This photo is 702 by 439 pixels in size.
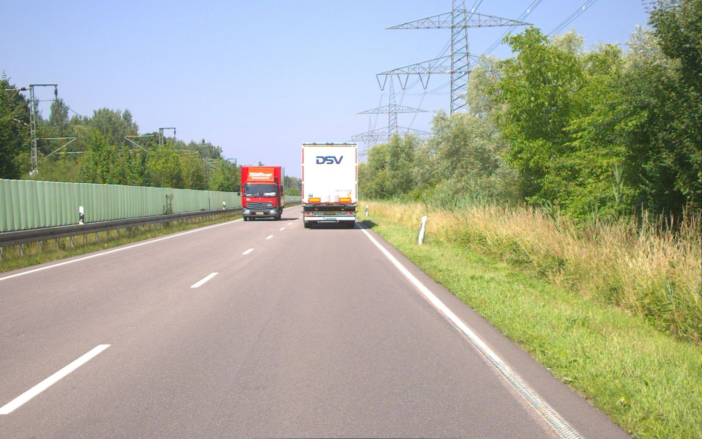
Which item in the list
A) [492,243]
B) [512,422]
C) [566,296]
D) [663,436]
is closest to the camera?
[663,436]

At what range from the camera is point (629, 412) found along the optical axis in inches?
346

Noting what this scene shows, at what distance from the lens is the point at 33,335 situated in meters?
13.7

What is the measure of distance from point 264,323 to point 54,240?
1884 centimetres

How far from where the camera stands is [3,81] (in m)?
38.3

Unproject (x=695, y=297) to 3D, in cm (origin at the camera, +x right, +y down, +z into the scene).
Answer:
(387, 91, 1396)

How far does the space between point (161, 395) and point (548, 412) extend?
2.98 meters

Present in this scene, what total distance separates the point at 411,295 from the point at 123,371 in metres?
8.81

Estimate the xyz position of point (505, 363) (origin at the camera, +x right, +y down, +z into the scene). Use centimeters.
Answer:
(146, 137, 1165)

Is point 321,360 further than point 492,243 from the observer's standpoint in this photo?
No

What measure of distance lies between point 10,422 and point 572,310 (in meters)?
9.06

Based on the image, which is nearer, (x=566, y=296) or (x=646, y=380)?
(x=646, y=380)

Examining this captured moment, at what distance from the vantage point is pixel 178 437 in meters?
8.00

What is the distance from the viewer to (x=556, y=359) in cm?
1149

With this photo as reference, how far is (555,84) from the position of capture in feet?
132

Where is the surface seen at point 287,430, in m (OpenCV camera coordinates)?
(-0.40, 1.40, 8.20)

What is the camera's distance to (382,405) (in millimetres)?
9245

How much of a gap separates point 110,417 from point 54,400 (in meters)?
1.01

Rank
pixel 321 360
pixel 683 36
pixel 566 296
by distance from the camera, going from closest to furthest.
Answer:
pixel 321 360, pixel 566 296, pixel 683 36

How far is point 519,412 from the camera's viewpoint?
8978 millimetres

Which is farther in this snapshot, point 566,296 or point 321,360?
point 566,296

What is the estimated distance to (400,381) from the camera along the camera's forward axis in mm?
10453

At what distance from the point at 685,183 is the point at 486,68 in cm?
4011
